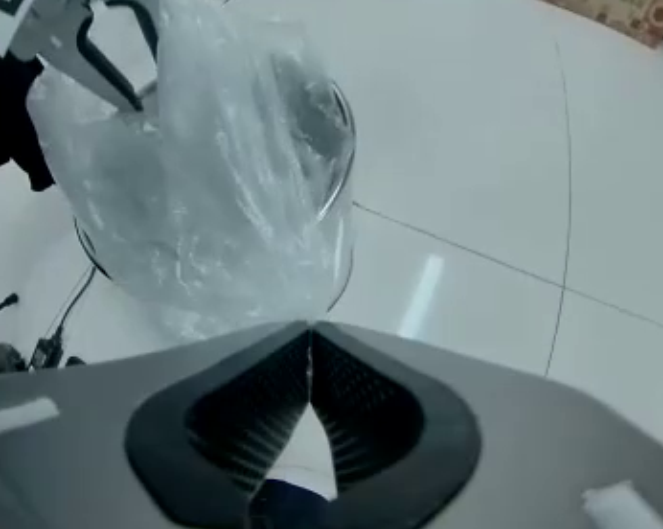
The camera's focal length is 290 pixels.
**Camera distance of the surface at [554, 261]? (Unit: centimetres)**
Somewhere near 44.8 centimetres.

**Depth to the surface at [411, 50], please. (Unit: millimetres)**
The surface at [411, 50] sits about 627 millimetres away.

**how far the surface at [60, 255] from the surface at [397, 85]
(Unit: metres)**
About 0.875 metres, straight-line.

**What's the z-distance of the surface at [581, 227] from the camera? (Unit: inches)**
About 18.1 inches.

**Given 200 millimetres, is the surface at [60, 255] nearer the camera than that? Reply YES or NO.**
NO

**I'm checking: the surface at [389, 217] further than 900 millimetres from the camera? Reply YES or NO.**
NO

